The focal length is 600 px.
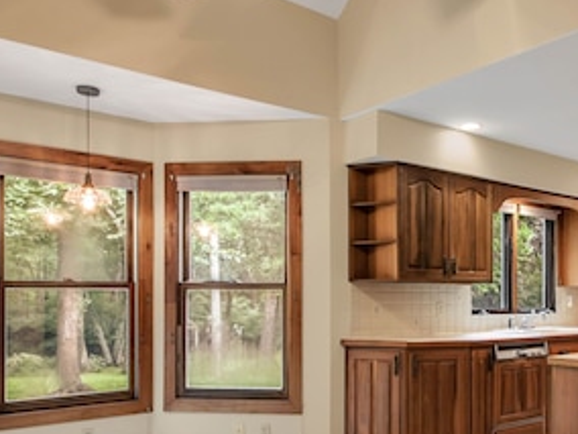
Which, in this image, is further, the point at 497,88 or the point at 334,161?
the point at 334,161

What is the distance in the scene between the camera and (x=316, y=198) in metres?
4.41

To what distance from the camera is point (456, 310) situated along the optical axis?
16.2 feet

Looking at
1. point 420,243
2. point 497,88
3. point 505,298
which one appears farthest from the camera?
point 505,298

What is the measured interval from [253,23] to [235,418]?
2.71 metres

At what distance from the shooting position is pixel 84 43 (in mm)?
3640

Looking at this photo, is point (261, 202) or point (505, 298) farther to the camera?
point (505, 298)

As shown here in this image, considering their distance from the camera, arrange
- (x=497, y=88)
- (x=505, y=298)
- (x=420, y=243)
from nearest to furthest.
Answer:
(x=497, y=88)
(x=420, y=243)
(x=505, y=298)

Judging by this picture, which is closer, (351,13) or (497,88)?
(497,88)

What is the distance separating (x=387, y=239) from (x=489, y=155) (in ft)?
4.13

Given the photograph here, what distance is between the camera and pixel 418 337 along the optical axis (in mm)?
4527

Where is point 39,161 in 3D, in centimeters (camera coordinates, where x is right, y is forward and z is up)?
(-156, 436, 32)

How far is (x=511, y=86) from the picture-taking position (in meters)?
3.61

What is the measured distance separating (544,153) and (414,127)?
65.7 inches

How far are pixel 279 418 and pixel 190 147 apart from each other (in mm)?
2065

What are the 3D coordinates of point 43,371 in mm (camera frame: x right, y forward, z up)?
(-1598, 4308, -1061)

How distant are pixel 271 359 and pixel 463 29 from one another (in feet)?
8.51

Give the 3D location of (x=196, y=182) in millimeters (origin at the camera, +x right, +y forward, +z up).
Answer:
(-625, 4610, 225)

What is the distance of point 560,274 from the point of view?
5.89 m

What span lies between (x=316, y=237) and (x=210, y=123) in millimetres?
1130

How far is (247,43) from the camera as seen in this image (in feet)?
13.7

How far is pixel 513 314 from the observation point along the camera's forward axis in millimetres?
5431

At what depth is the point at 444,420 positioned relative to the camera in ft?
13.0
